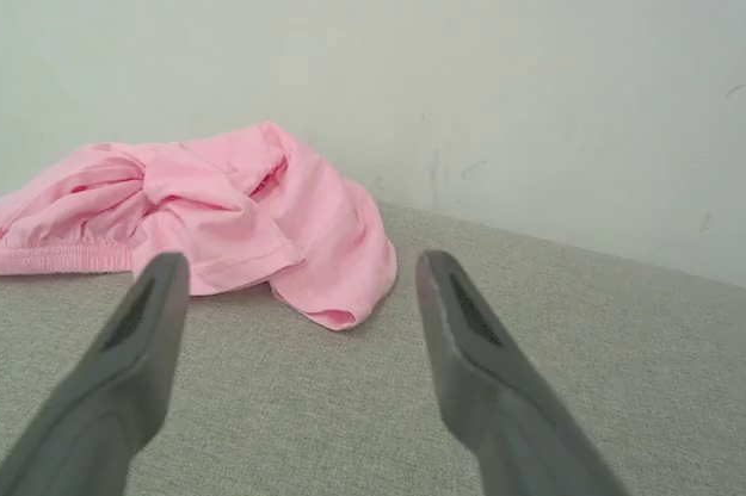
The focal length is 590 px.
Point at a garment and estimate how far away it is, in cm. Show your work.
Position in the image: (234, 197)
Edge pixels: (30, 183), (388, 239)
Size in pixels = √((388 - 30)² + (239 - 183)²) = 362 px
Physical size ≈ 24.1 cm
Distance from the camera = focal length × physical size / size in pixels = 590 × 24.1 / 362 = 39.3 cm
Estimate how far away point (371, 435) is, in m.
0.27
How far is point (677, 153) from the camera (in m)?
0.55
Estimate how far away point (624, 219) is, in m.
0.59
